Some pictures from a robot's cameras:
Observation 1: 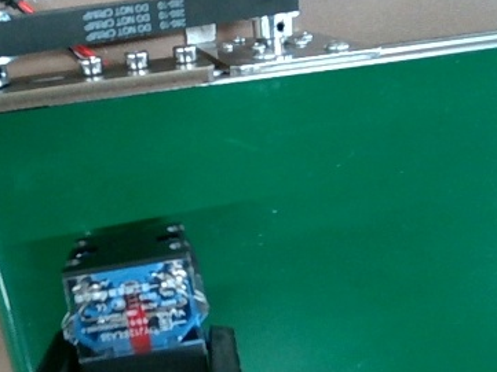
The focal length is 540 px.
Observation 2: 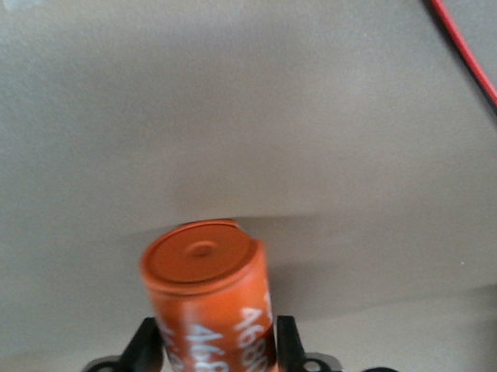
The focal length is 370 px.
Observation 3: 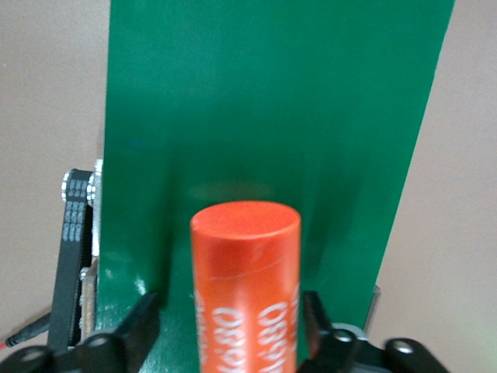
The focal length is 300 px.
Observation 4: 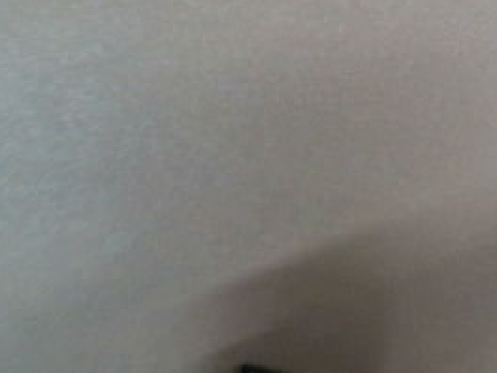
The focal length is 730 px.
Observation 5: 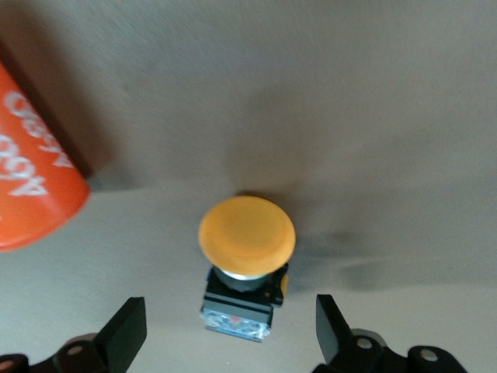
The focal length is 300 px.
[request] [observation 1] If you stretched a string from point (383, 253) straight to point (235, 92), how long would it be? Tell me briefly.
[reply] Around 82 mm.
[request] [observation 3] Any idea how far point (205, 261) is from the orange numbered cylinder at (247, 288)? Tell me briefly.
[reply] roughly 19 mm
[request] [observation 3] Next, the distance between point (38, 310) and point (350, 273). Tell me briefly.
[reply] Roughly 218 mm in a straight line.
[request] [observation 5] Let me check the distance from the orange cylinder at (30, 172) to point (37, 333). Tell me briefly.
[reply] 266 mm or so.
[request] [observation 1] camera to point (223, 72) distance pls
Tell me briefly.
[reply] Maybe 163 mm.
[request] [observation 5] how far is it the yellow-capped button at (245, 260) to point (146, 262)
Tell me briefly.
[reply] 94 mm or so.
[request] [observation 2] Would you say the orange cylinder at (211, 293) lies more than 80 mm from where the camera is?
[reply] Yep.
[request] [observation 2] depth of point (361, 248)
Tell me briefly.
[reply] I'd say 160 mm.
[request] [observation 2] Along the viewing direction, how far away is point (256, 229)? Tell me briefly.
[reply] Its depth is about 156 mm.
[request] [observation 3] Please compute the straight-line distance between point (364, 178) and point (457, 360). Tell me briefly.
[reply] I get 273 mm.
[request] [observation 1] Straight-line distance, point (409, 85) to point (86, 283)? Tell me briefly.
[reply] I'd say 116 mm.
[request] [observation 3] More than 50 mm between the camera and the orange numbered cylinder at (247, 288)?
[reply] Yep.
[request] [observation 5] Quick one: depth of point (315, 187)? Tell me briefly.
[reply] Roughly 123 mm.
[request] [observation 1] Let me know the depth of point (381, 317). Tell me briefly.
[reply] Roughly 207 mm from the viewpoint.
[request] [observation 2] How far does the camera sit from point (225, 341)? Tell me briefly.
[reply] Maybe 125 mm.
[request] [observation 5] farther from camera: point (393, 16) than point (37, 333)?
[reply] Nope.
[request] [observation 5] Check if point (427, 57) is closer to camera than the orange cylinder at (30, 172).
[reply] Yep.
